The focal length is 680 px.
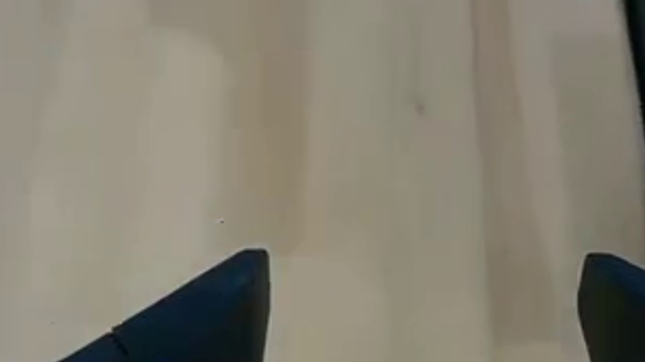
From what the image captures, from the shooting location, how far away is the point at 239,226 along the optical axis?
1.194 feet

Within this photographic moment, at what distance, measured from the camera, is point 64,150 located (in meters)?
0.379

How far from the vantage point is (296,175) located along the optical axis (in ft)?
1.225

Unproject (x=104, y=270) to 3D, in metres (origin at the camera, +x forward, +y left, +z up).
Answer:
(0.357, 0.111, -0.046)

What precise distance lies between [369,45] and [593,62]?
0.440ft

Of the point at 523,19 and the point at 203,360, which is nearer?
the point at 203,360

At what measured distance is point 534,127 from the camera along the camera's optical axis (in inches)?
15.06

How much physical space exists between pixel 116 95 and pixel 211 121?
5.6 cm

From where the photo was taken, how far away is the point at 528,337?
34.2cm

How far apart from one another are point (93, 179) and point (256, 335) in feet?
0.986

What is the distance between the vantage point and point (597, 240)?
1.181 ft

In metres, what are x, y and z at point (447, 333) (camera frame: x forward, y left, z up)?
(0.344, -0.064, -0.077)

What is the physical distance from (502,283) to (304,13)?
194mm

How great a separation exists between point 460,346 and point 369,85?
0.503 feet

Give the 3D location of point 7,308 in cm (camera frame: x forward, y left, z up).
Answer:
(35.1, 15.7, -6.4)

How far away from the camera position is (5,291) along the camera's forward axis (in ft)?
1.160

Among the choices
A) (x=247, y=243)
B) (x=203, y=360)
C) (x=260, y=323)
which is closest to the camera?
(x=203, y=360)

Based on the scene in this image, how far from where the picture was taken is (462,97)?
1.275 feet

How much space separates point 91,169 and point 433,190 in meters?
0.185

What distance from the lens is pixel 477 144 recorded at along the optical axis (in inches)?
14.91

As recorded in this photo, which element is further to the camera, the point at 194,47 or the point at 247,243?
the point at 194,47

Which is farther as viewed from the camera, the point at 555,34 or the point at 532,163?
the point at 555,34

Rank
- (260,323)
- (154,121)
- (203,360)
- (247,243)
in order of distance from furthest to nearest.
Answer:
(154,121) → (247,243) → (260,323) → (203,360)
